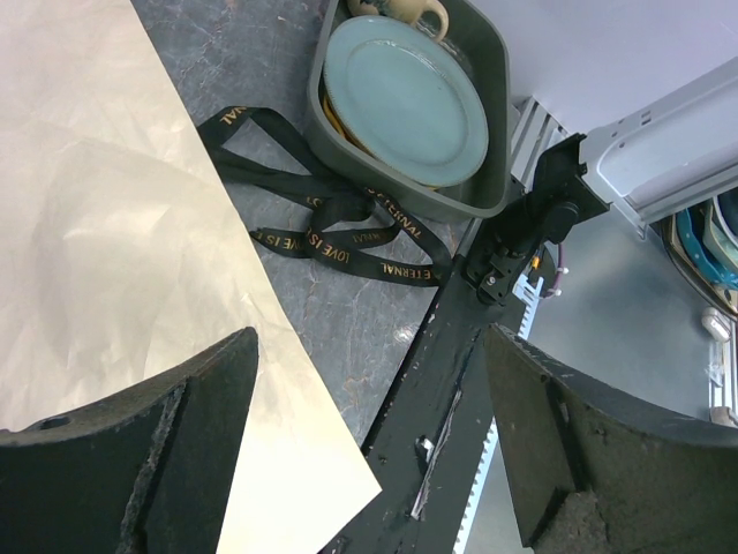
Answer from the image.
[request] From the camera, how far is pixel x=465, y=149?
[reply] 53.9 centimetres
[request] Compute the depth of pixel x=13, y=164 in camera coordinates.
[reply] 32.6 centimetres
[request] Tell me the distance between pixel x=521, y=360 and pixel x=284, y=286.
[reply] 31.8 centimetres
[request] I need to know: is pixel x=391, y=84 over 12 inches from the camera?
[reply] Yes
